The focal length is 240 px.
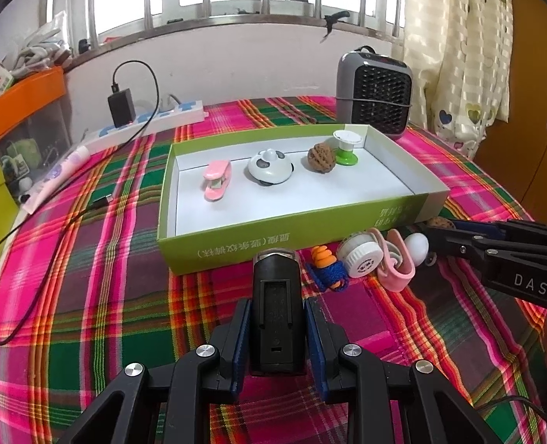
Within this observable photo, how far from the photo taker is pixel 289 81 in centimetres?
54.4

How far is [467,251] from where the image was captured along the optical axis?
11.3cm

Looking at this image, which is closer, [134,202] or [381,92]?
[134,202]

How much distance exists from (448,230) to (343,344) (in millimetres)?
116

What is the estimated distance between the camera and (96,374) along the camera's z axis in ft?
0.31

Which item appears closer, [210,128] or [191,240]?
[191,240]

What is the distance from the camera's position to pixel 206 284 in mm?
146

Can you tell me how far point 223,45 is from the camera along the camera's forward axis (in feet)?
1.45

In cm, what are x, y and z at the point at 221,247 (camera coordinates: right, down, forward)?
(-3.1, 1.5, 14.2)

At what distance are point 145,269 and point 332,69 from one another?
2.126 feet

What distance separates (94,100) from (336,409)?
684 mm

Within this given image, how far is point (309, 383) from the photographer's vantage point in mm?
102

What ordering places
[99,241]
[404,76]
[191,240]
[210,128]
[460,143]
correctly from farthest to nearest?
[460,143] > [210,128] > [404,76] > [99,241] > [191,240]

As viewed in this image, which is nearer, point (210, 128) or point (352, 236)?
point (352, 236)

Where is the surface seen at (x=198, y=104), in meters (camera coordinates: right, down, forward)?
(-0.138, -0.220, 0.392)

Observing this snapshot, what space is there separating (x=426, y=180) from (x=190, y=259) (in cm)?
22.2

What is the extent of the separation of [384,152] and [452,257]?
0.15 m

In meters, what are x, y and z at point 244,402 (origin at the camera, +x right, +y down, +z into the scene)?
(-0.015, 0.090, 0.095)

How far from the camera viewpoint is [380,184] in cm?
23.2

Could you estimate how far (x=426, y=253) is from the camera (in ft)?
0.47

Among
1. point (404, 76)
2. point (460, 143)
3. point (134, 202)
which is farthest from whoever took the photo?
point (460, 143)

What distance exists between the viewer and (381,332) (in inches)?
4.76

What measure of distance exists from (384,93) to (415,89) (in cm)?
47.8
